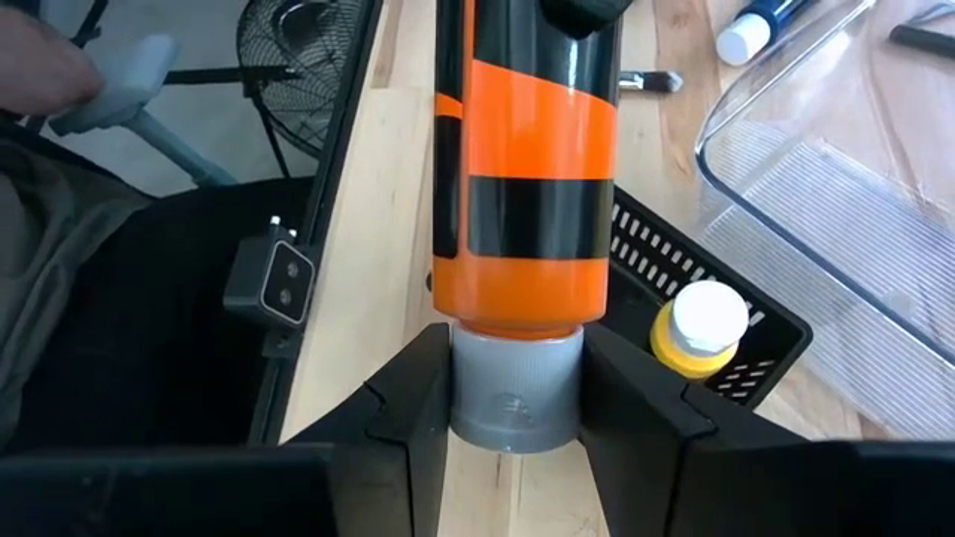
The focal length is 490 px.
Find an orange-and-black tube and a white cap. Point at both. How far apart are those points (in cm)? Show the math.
Orange-and-black tube: pixel (525, 79), depth ≈ 7.6 cm
White cap: pixel (743, 39), depth ≈ 33.1 cm
Offset in the image plane ≈ 21.7 cm
Depth offset = 33.1 − 7.6 = 25.5 cm
Straight-line distance = √(offset in the image plane² + depth offset²) = √(21.7² + 25.5²) = 33.5 cm
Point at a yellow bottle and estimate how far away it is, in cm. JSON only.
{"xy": [702, 322], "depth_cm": 18.1}
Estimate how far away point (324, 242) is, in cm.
34.2
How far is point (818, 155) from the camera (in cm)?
31.2
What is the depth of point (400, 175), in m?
0.356
